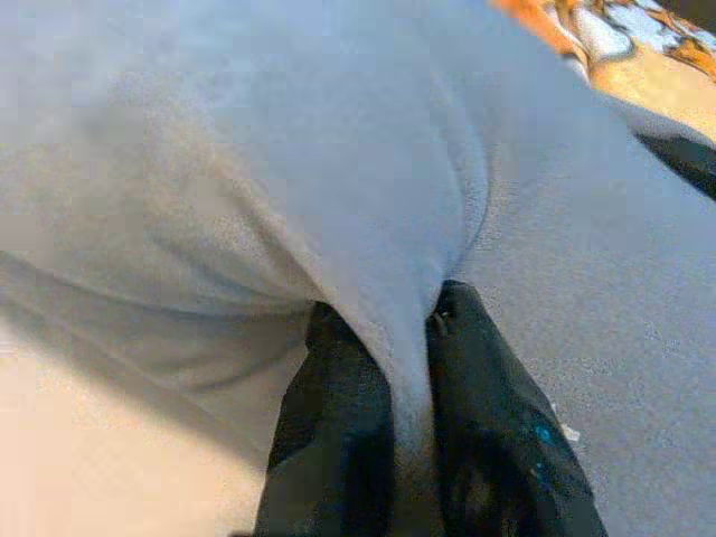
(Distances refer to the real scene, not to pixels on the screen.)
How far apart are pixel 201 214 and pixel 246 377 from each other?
4.6cm

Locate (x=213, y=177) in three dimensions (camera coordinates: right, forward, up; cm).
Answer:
(-2.3, 7.2, 1.5)

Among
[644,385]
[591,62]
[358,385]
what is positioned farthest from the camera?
[591,62]

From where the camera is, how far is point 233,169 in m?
0.069

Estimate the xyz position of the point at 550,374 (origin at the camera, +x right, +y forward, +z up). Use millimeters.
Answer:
(38, 93, -21)

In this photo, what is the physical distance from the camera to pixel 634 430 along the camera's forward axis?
3.36 inches

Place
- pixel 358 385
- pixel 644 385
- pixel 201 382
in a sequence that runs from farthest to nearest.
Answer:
pixel 201 382, pixel 644 385, pixel 358 385

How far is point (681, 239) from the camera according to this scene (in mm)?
115

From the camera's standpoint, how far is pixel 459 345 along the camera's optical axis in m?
0.066

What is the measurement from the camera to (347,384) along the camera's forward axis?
61 millimetres

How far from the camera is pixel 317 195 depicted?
6.9 cm

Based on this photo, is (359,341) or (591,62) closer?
(359,341)

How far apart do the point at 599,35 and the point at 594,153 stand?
0.444 meters

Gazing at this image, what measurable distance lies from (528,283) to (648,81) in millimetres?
450

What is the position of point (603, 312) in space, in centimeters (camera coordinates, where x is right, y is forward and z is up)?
(5.2, 9.9, -0.9)

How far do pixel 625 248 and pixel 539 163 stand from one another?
1.13 inches

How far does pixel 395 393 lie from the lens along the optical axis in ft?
0.210

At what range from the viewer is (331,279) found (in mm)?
66

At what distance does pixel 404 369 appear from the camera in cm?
6.5

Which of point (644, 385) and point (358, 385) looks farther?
point (644, 385)

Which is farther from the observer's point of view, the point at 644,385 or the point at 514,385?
the point at 644,385

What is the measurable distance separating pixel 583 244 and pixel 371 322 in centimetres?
6.6

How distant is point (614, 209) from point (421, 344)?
77 mm
